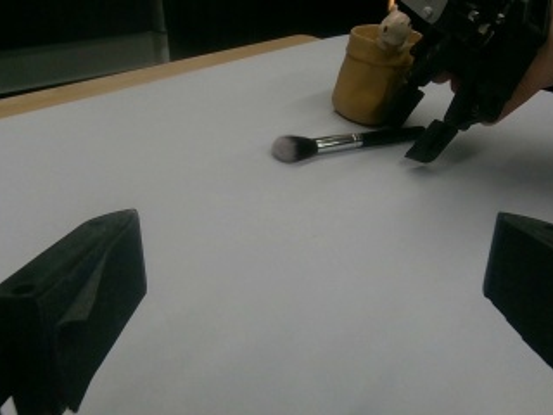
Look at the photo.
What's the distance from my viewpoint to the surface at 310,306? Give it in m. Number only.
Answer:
0.201
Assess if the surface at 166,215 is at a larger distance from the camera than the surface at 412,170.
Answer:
No
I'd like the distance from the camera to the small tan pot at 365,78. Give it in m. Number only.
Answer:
0.349
